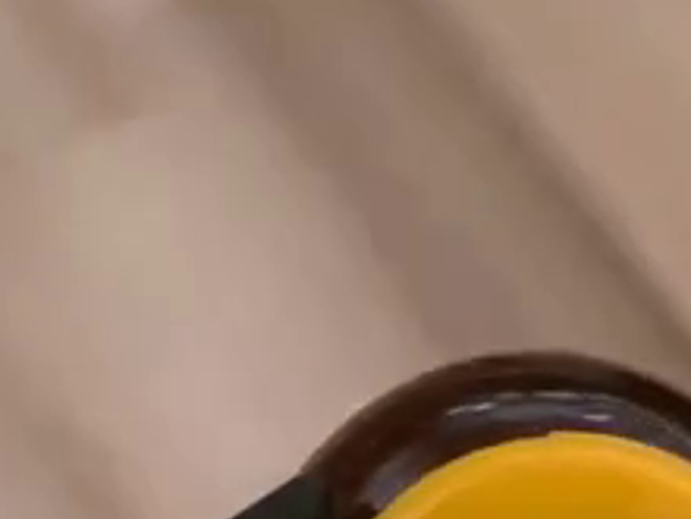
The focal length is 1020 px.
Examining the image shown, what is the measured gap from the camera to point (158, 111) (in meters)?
0.353

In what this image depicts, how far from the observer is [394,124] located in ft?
1.142

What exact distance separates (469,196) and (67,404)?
14.9 centimetres

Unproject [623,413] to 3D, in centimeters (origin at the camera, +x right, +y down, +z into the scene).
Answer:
(2.8, 1.5, 9.9)

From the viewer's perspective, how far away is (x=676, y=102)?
0.975ft

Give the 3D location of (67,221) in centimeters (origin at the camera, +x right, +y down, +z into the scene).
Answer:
(-9.0, -1.2, 34.9)

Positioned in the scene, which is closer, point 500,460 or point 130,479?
point 500,460

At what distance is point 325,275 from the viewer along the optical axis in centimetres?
34.2

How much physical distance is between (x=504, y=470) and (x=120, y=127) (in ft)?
0.960

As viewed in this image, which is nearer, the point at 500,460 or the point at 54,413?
the point at 500,460

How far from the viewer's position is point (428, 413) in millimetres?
103

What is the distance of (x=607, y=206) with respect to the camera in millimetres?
294

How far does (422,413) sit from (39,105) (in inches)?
11.12

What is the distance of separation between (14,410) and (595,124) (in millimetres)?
206

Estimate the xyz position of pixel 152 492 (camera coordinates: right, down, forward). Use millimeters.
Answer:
(-62, 76, 335)

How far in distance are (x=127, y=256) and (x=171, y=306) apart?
2.2cm

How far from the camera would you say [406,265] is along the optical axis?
0.341 metres

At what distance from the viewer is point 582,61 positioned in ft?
0.987

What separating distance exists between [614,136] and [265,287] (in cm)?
12.3

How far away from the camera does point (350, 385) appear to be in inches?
13.24
